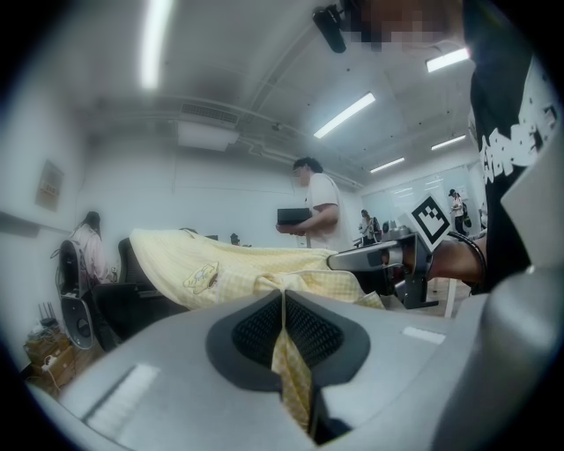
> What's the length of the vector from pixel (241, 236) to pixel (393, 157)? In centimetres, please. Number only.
598
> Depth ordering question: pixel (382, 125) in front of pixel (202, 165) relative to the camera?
nope
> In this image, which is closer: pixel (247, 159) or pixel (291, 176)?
pixel (247, 159)
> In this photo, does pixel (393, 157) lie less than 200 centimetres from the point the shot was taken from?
nope
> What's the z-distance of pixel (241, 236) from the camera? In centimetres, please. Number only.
241
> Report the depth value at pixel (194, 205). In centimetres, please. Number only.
199
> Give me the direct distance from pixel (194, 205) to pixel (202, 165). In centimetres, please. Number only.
79
